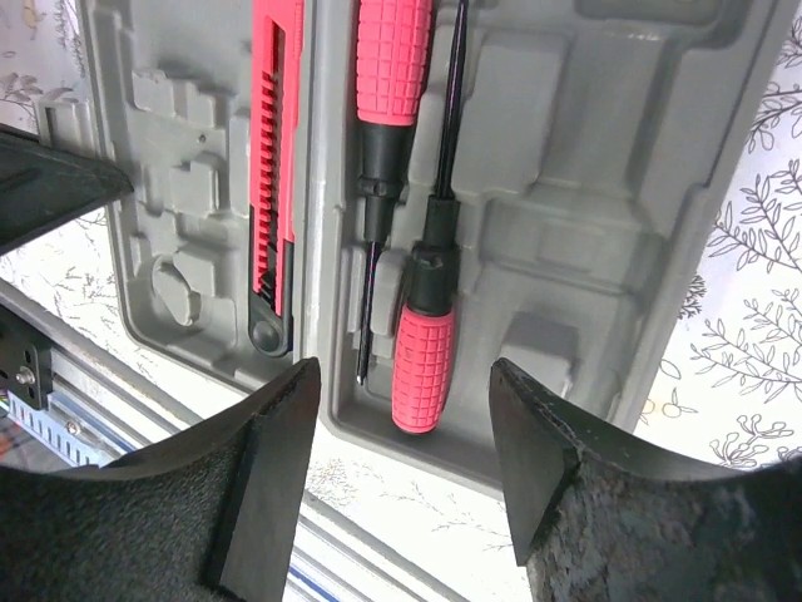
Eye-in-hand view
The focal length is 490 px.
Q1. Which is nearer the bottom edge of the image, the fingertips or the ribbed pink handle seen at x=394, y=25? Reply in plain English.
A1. The fingertips are closer to the bottom edge than the ribbed pink handle seen at x=394, y=25.

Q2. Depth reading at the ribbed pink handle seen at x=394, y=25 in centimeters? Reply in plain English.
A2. From the viewpoint of this photo, the ribbed pink handle seen at x=394, y=25 is 14.8 centimeters away.

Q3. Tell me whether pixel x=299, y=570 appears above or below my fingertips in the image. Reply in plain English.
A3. Pixel x=299, y=570 appears below the fingertips in the image.

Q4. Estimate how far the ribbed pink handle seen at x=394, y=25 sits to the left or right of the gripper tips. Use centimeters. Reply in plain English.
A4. Relative to the jaws, the side-to-side position of the ribbed pink handle seen at x=394, y=25 is 0.3 centimeters to the left.

